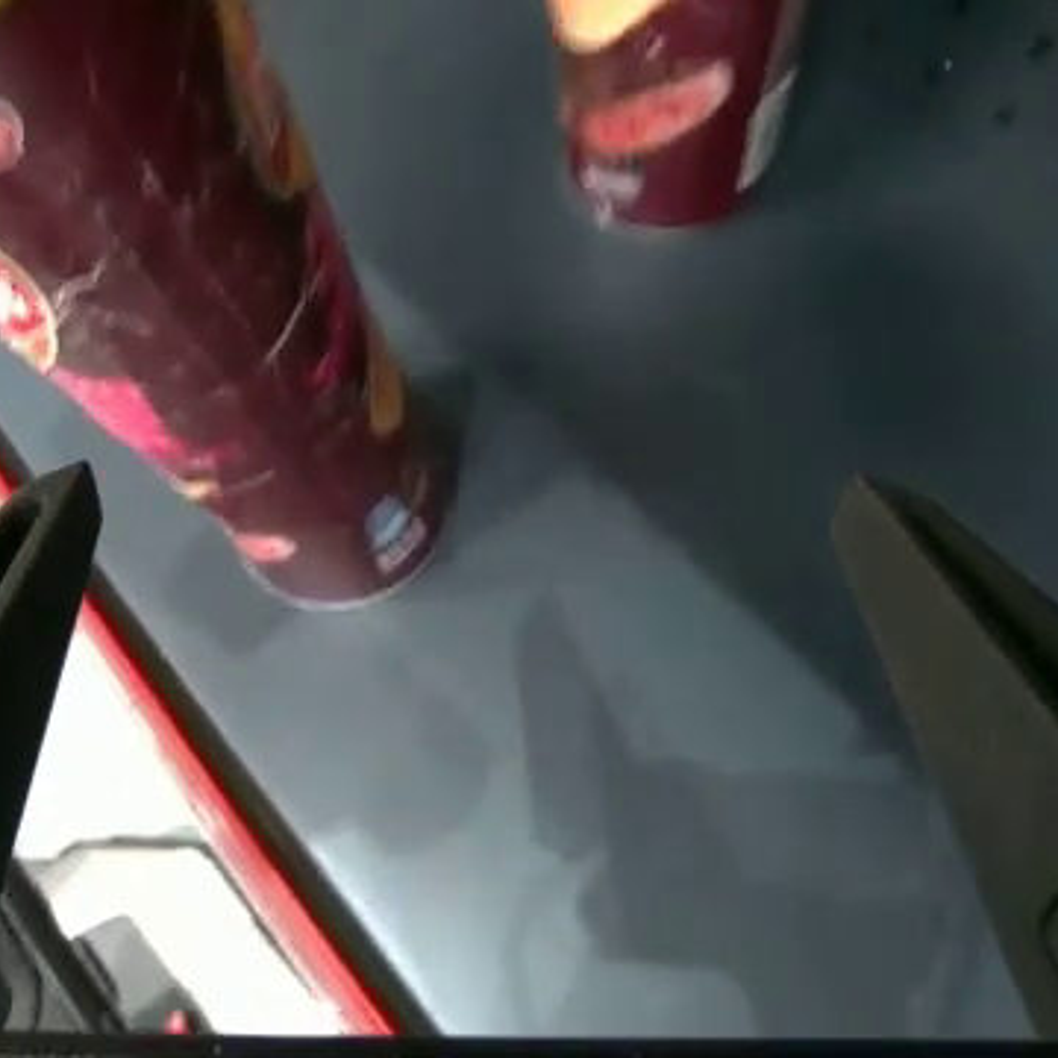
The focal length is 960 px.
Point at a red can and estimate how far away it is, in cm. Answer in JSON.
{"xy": [677, 63], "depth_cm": 23.9}
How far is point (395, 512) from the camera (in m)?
0.241
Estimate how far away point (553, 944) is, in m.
0.242
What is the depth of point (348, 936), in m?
0.252
